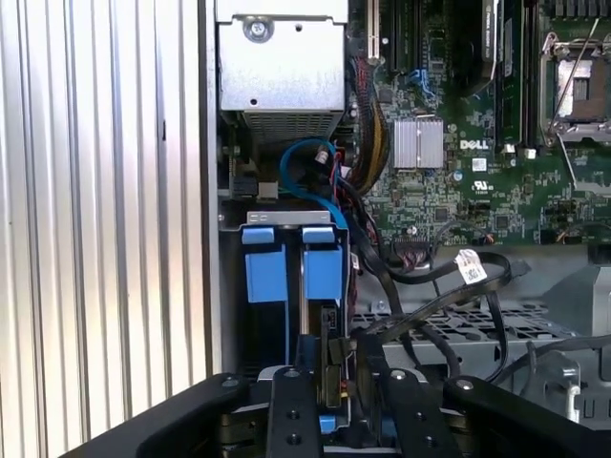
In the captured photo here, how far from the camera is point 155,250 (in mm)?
353

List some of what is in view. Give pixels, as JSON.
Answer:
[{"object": "black disk wire plug", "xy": [334, 366]}]

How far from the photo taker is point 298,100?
0.187 meters

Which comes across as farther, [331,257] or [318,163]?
[318,163]

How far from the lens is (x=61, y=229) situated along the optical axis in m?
0.347

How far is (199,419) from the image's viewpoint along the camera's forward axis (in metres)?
0.093

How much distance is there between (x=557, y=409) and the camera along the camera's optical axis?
22.3 centimetres

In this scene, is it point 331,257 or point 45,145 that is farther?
point 45,145

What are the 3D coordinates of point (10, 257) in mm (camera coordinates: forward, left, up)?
(346, 275, -22)

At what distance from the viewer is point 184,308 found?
0.357 m

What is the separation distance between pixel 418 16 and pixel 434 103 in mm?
76

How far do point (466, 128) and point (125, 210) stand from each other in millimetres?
321

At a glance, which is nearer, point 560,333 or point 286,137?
point 286,137

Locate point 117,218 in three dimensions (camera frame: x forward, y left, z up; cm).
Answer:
(34.9, 17.5, 1.5)

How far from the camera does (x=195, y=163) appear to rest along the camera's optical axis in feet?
1.153

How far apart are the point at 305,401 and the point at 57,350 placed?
353 mm

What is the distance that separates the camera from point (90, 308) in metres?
0.352

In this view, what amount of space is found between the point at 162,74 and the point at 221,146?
7.67 inches
